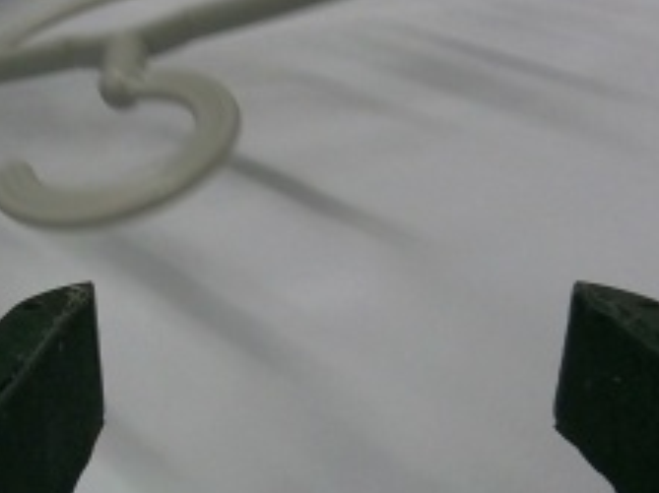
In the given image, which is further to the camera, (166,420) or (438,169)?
(438,169)

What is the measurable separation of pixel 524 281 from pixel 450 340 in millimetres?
36

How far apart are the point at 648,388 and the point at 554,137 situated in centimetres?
20.7

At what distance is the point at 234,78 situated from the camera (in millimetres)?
312

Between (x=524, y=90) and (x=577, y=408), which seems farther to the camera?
(x=524, y=90)

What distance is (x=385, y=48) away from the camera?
32.6 centimetres

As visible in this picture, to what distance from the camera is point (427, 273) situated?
223 mm

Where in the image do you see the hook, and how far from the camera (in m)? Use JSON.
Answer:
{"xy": [214, 128], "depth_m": 0.285}

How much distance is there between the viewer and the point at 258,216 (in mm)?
244

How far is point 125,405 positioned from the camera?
0.188 metres

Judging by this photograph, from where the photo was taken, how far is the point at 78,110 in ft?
0.977

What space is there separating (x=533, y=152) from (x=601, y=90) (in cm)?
5.5

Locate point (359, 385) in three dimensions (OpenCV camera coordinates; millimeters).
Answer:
(9, 42, 193)

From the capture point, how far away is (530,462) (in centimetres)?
17.6

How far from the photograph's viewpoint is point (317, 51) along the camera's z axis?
32.6 centimetres

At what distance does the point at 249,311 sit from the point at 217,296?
0.54 inches

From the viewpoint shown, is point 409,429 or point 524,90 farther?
point 524,90

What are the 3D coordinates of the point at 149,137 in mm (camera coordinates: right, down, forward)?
(-80, -48, 282)
